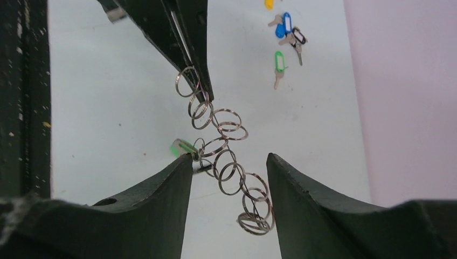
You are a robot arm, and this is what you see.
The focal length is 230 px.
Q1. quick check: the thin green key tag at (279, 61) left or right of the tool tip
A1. right

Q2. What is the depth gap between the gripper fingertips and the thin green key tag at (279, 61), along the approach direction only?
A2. approx. 34.6 centimeters

